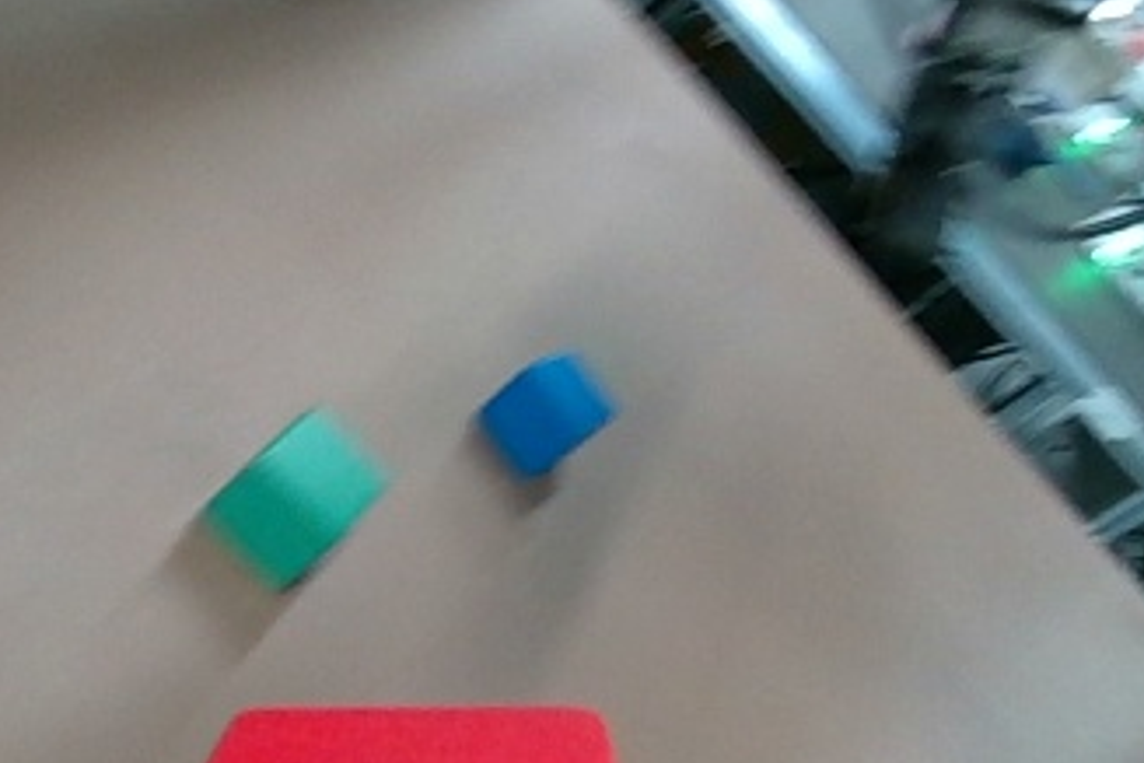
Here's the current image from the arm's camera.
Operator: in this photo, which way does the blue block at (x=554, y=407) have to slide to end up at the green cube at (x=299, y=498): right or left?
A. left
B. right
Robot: A
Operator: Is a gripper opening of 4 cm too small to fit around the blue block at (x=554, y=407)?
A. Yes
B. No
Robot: A
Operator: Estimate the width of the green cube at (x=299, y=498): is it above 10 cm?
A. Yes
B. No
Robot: B
